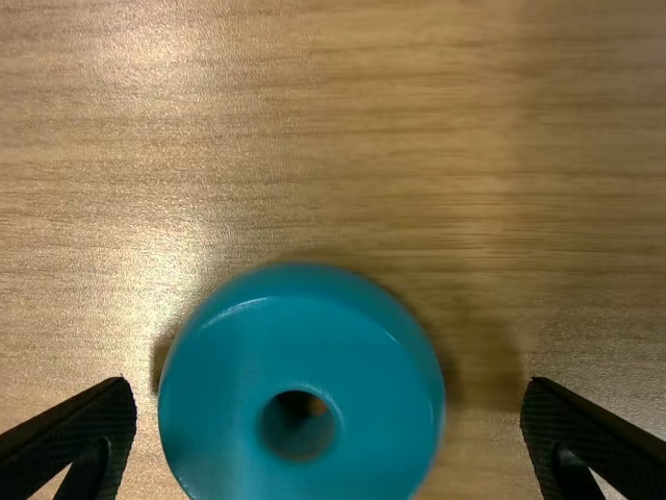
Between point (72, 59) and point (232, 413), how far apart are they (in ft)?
0.283

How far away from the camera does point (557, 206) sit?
0.090 m

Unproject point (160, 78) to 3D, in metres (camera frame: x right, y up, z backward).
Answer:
(-0.037, 0.039, -0.091)

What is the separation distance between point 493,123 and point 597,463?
0.067m

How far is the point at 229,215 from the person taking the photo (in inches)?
3.73

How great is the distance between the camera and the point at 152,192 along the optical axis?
9.5cm

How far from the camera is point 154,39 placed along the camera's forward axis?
0.089 m

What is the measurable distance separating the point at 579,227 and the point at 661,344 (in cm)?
3.5

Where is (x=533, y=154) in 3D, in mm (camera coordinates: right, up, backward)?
(45, 21, -88)

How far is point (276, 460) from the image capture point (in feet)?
0.272

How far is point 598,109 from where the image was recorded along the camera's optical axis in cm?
8.6

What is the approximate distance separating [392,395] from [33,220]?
94mm

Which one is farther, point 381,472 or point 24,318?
point 24,318

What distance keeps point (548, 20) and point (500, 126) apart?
23 millimetres

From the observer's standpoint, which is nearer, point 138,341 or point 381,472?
point 381,472

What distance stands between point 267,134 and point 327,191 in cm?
1.8

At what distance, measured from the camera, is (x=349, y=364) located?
0.078m

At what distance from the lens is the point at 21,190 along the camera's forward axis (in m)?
0.097

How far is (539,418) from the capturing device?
0.259 ft

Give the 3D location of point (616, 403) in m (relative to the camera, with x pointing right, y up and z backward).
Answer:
(0.070, -0.037, -0.096)
